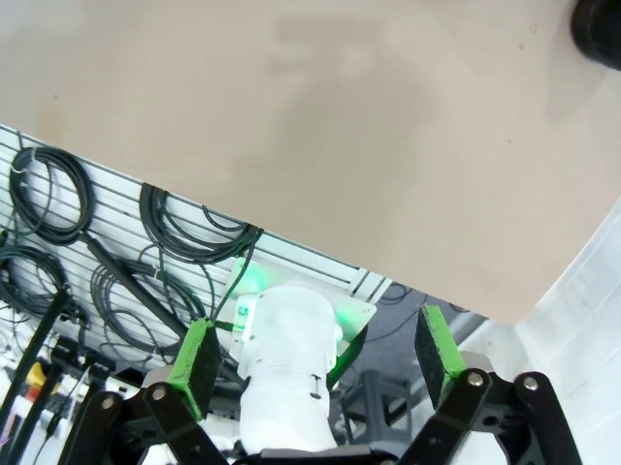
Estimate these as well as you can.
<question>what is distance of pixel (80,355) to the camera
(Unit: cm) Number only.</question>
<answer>62.6</answer>
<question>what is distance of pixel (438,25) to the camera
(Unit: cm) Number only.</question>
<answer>22.9</answer>
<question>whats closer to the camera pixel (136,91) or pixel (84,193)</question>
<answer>pixel (136,91)</answer>
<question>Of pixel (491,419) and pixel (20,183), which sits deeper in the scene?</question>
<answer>pixel (20,183)</answer>
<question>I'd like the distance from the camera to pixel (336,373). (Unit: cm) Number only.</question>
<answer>53.7</answer>
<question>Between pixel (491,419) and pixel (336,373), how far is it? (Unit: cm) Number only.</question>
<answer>47.4</answer>
